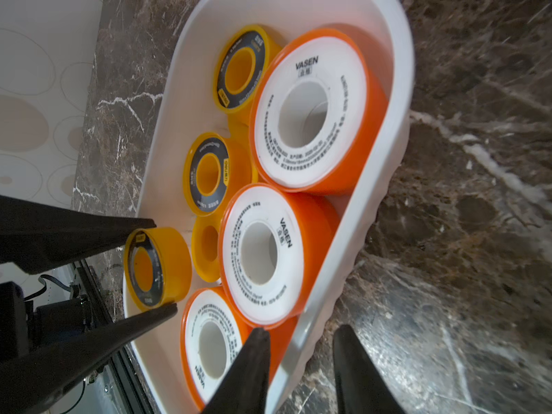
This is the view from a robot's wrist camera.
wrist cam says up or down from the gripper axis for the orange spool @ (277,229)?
up
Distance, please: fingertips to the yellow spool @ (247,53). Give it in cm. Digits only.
15.7
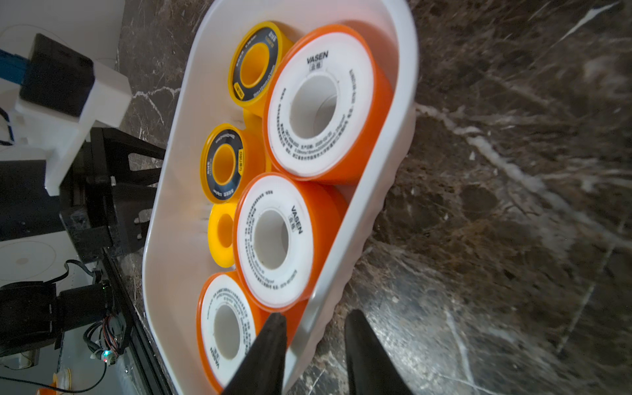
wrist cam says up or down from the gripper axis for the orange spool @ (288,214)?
up
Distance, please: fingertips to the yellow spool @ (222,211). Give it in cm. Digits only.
13.5
